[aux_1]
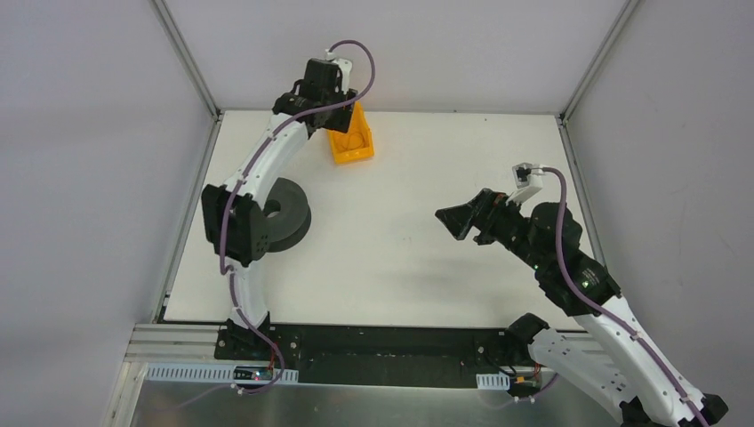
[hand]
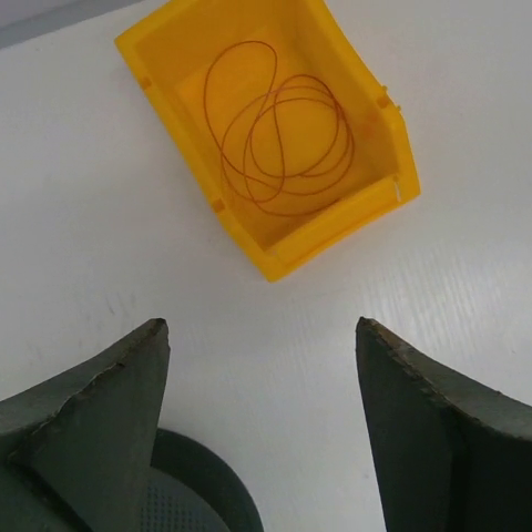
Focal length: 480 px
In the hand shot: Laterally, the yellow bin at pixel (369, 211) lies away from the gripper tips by 0.07 m to the right.
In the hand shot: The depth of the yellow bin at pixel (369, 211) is 0.32 m.
